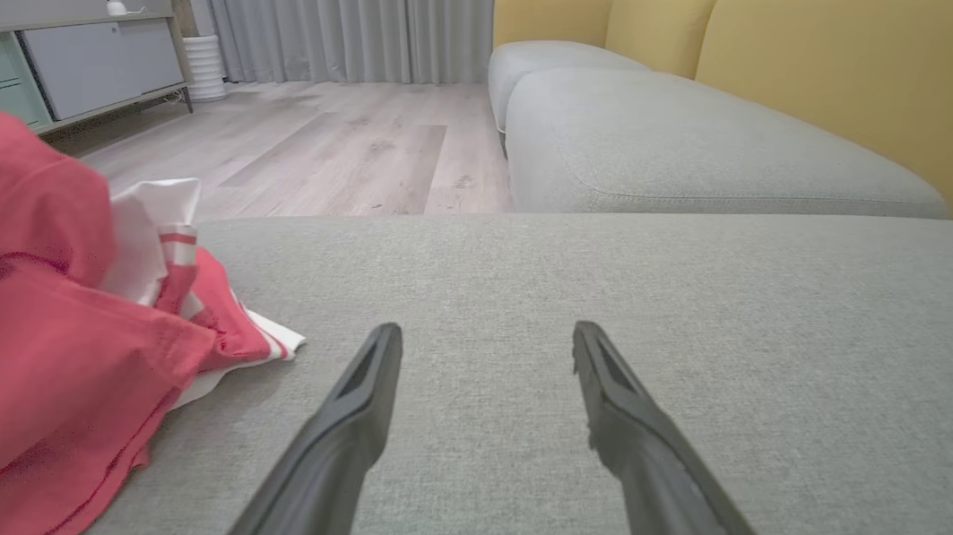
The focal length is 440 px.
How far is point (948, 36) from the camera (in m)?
0.62
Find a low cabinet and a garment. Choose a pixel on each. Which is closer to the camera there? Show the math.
Low cabinet: at (47, 66), depth ≈ 153.1 cm
Garment: at (29, 354), depth ≈ 13.2 cm
Depths: 13.2 < 153.1
Closer: garment
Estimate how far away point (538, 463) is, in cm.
17.3
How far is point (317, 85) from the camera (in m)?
3.23
